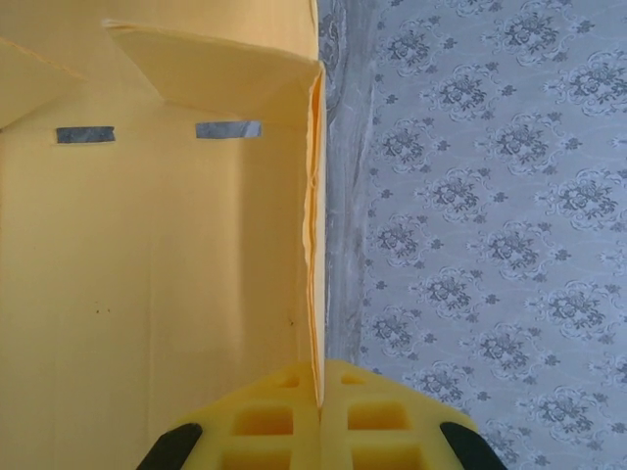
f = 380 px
Question: Tell me the distance from the viewpoint to point (75, 199). Measure in mm. Answer in a sentence.
Answer: The camera is separated from point (75, 199) by 123 mm.

Question: Tell me the distance from the viewpoint to point (69, 394). Measure in mm. Answer in a sentence.
Answer: The camera is separated from point (69, 394) by 123 mm.

Question: Tell me the distance from the viewpoint to point (548, 305). Measure in mm. Answer in a sentence.
Answer: The camera is separated from point (548, 305) by 413 mm.

Question: Tell me the distance from the viewpoint to point (535, 340). Measure in mm. Answer in a sentence.
Answer: The camera is separated from point (535, 340) by 421 mm.

Question: Tell me the distance from the viewpoint to point (36, 278). Measure in mm. Answer in a sentence.
Answer: The camera is separated from point (36, 278) by 121 mm.

Question: Tell me the distance from the viewpoint to point (157, 262). Measure in mm. Answer in a sentence.
Answer: The camera is separated from point (157, 262) by 127 mm.

Question: What's the depth to point (188, 365)? Measure in mm. Answer in a sentence.
Answer: From the viewpoint of this photo, point (188, 365) is 125 mm away.

Question: what's the real distance point (69, 394) to point (157, 262)
Measure in mm. Answer in a sentence.
Answer: The Euclidean distance from point (69, 394) to point (157, 262) measures 51 mm.

